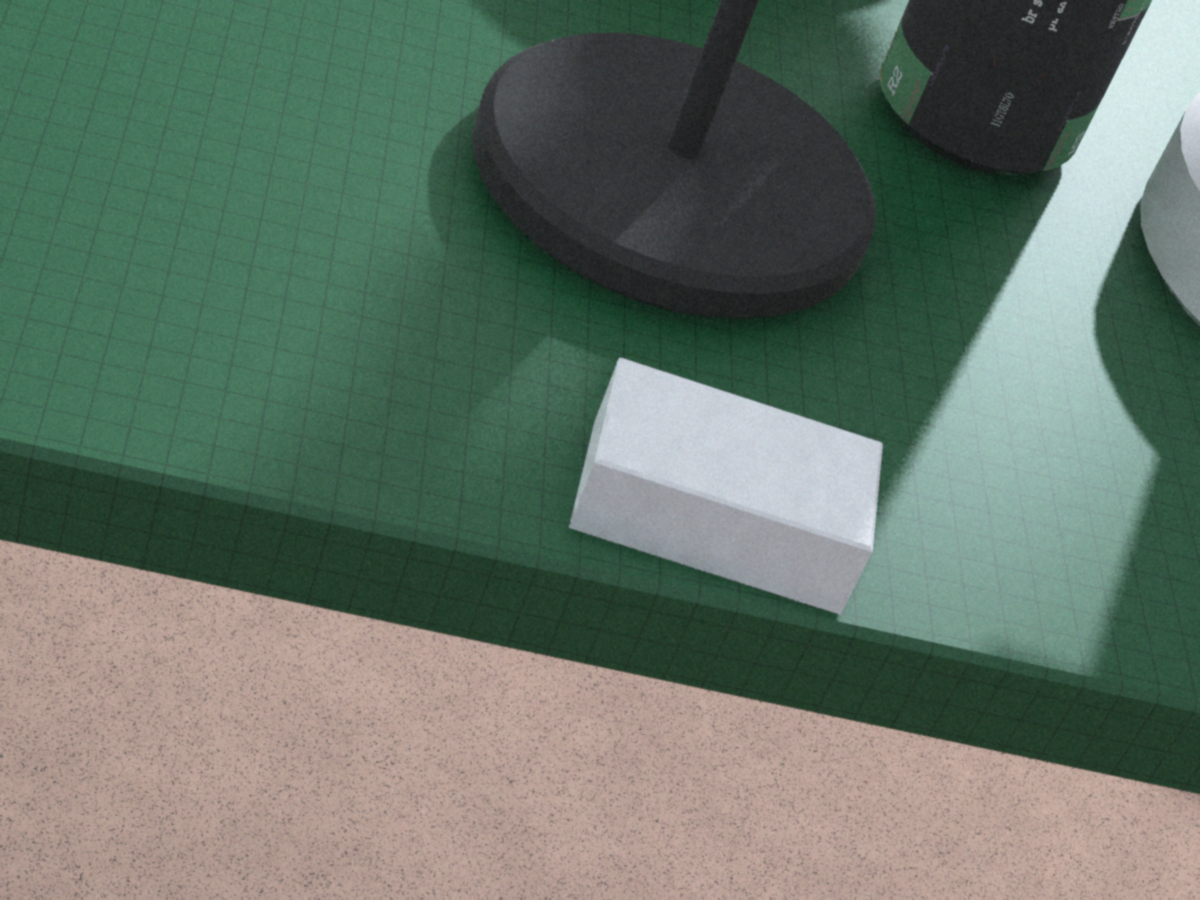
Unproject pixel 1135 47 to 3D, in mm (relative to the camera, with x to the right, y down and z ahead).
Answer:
(172, -129, 784)

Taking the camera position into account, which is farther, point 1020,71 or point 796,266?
point 1020,71

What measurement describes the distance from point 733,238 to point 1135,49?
8.94 inches

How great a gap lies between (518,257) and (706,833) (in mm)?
1199

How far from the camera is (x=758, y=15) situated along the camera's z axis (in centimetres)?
73.2

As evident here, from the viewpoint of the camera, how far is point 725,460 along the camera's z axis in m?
0.542

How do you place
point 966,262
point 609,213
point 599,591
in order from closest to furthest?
point 599,591, point 609,213, point 966,262

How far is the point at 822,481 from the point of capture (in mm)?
546

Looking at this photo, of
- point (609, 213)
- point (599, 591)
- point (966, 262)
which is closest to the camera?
point (599, 591)

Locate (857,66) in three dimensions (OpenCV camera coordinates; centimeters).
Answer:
(7.6, -11.4, 72.6)

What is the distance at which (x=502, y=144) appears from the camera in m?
0.620

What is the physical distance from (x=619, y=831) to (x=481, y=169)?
1.166 meters

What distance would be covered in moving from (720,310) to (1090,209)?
15.0cm

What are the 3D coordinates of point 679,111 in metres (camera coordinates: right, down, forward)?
(0.021, -0.091, 0.655)

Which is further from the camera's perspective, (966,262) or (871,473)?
(966,262)

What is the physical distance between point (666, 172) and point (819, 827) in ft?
4.018

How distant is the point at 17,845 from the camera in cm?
158.7

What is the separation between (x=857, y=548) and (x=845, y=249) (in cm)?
12.0

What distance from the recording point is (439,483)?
543 millimetres

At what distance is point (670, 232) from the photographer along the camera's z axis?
613 millimetres

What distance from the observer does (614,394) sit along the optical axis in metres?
0.547

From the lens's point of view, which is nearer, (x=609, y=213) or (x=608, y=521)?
(x=608, y=521)

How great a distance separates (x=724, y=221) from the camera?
623 mm
